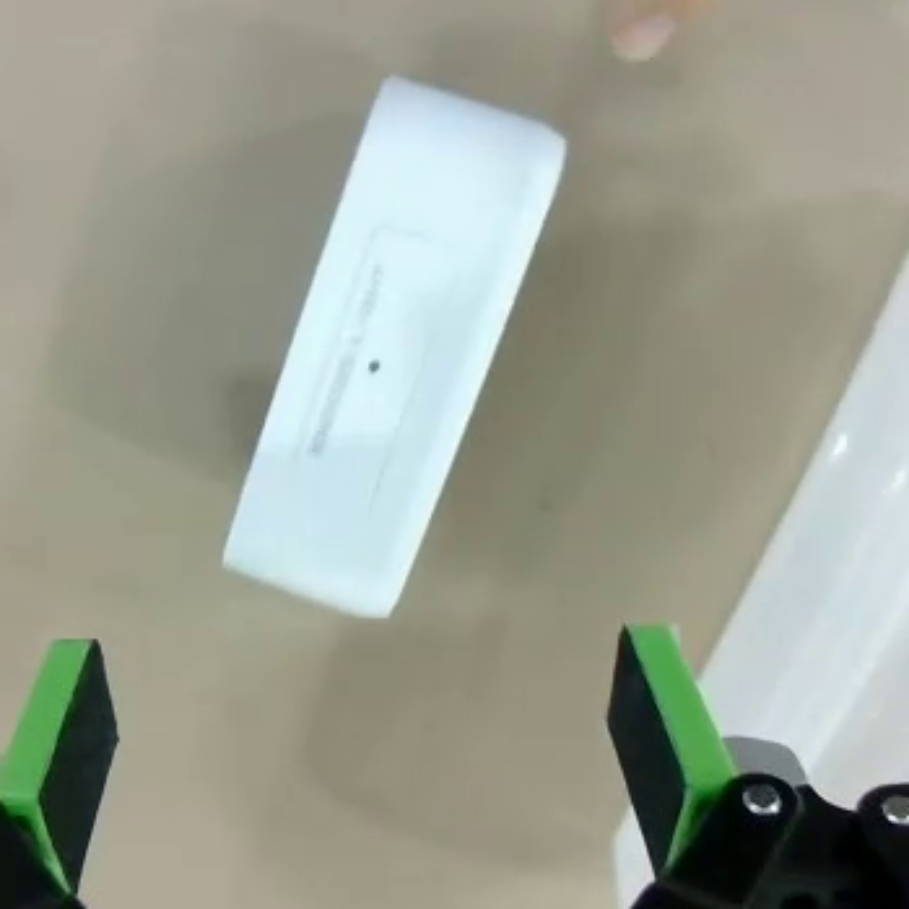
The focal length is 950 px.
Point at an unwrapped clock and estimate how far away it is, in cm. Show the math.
Position in the image: (398, 344)
Endpoints: (304, 595), (479, 104)
Size in the image = sqrt((479 - 304)^2 + (595 - 104)^2) = 521 px
Real size: about 13.1 cm
Distance = focal length * real size / size in the image = 950 * 13.1 / 521 = 23.9 cm
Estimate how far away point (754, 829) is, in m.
0.10
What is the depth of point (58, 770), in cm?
12.0
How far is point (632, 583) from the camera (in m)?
0.32
